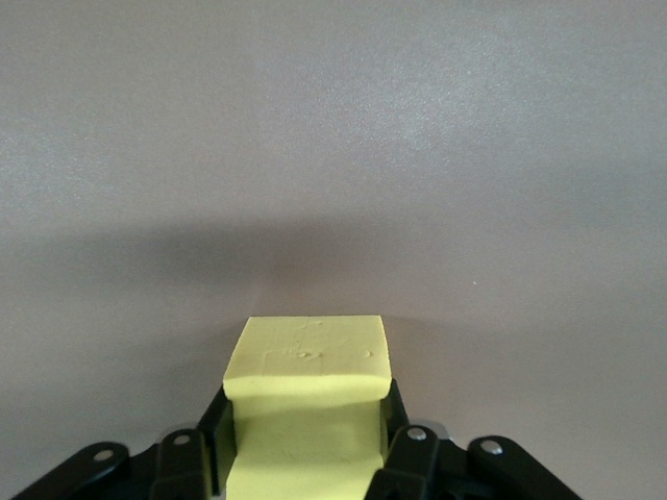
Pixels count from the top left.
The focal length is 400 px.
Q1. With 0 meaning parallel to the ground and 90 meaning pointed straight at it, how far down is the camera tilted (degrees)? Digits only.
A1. 79

